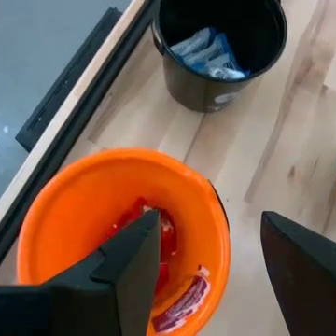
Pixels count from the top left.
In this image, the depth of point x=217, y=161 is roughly 41 cm.
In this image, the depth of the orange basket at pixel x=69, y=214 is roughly 28 cm.
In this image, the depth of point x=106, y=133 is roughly 40 cm.
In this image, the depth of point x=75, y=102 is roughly 40 cm.
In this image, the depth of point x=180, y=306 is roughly 27 cm.
